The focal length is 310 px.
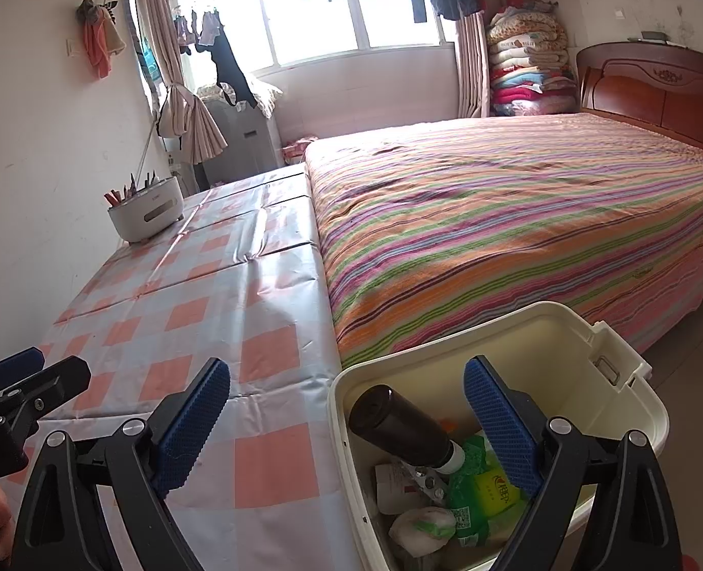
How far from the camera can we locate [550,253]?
322mm

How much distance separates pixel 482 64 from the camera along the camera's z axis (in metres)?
2.050

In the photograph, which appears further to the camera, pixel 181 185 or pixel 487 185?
pixel 181 185

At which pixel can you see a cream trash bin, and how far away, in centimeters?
[548,352], 23.7 centimeters

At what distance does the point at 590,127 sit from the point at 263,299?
1651 millimetres

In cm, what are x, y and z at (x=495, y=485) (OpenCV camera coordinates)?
(11.9, 16.5, 20.0)

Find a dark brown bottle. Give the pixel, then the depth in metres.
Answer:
[395,421], 0.198 metres

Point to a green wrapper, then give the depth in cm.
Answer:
(482, 495), 19.8 cm

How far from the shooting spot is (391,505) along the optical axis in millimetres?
244

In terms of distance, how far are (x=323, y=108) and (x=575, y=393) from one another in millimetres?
2745

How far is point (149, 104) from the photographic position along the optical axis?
1249mm

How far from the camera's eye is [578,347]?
213mm

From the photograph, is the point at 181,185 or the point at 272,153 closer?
the point at 181,185

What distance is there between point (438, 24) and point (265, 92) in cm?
179.3

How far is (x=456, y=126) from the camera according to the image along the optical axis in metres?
1.215

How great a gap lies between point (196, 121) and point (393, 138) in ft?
3.964

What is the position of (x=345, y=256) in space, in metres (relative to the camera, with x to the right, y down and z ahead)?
(-0.008, -0.038, 0.410)

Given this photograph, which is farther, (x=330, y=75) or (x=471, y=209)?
(x=330, y=75)

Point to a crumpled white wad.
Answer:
(421, 525)

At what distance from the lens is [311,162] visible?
107.0cm

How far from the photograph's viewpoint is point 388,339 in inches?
12.06
